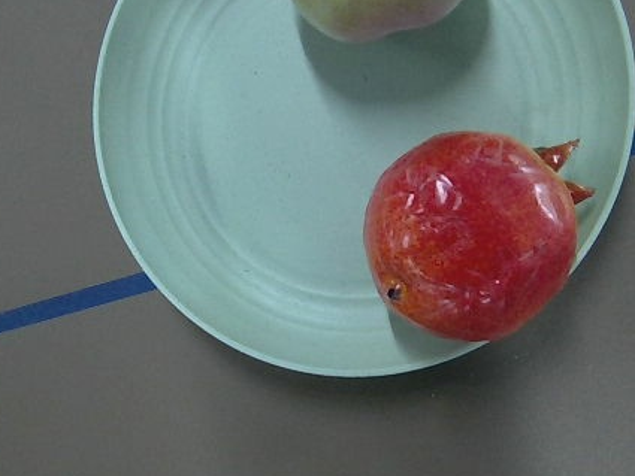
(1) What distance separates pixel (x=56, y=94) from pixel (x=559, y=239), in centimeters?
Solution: 25.4 centimeters
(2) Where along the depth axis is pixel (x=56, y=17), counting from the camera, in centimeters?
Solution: 35.0 centimeters
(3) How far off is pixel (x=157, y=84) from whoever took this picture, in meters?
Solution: 0.324 meters
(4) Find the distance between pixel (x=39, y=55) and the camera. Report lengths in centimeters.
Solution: 35.2 centimeters
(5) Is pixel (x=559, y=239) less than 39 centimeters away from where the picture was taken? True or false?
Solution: true
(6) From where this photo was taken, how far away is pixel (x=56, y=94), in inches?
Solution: 13.8 inches
